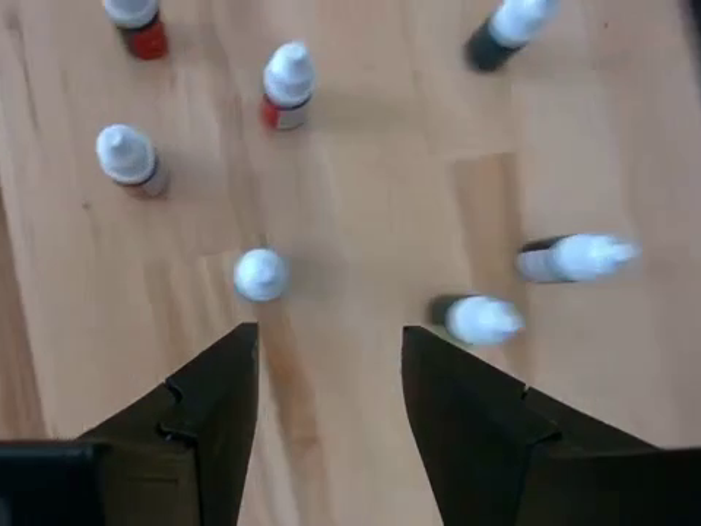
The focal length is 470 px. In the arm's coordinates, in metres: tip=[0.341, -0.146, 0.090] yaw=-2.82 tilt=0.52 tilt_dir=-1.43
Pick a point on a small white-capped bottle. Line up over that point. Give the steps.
Small white-capped bottle: pixel (127, 158)
Where the gripper would land: (300, 347)
Offset right in the picture ≈ -0.060 m
Offset up in the picture ≈ 0.060 m
Picture right, in the arm's axes = (cos(yaw), sin(yaw)) = (cos(-2.82), sin(-2.82)) = (-0.949, -0.316)
Picture up, in the arm's axes = (-sin(yaw), cos(yaw)) = (0.316, -0.949)
Move = offset right · picture right + offset up · picture up = -0.060 · (-0.949, -0.316) + 0.060 · (0.316, -0.949) = (0.076, -0.038) m
Goal = tip + move = (0.341, -0.146) + (0.076, -0.038) = (0.417, -0.184) m
Distance to move = √(0.076² + (-0.038)²) = 0.085 m
Lined up to begin with (within 0.02 m)? 0.085 ≥ 0.02, so no
